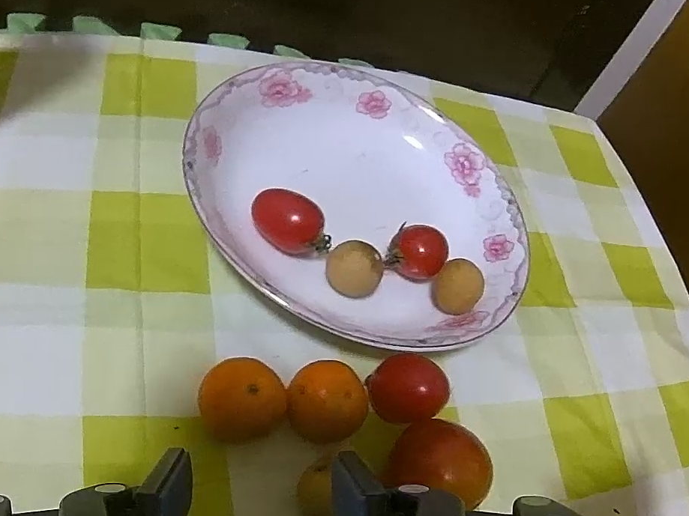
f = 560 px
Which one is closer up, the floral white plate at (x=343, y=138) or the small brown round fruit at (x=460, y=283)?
The small brown round fruit
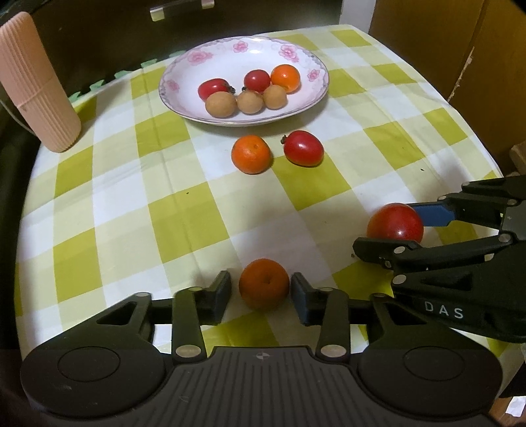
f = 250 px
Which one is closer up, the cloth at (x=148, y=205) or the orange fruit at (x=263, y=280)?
The orange fruit
